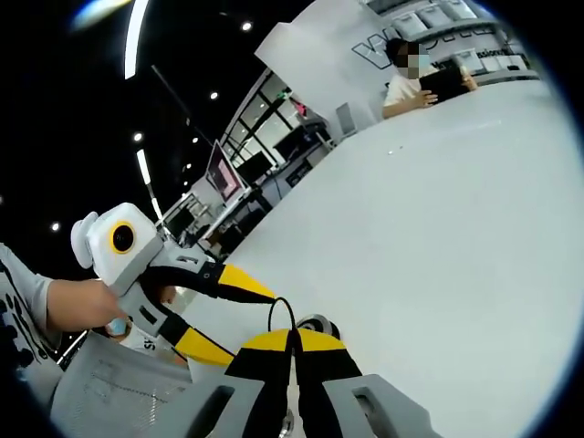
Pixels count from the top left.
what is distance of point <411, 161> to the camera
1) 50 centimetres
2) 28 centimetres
2
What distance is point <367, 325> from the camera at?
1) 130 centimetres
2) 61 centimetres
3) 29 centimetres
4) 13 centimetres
4
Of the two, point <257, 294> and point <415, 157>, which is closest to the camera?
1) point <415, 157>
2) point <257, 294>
2
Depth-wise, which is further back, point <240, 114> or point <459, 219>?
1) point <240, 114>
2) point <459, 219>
1
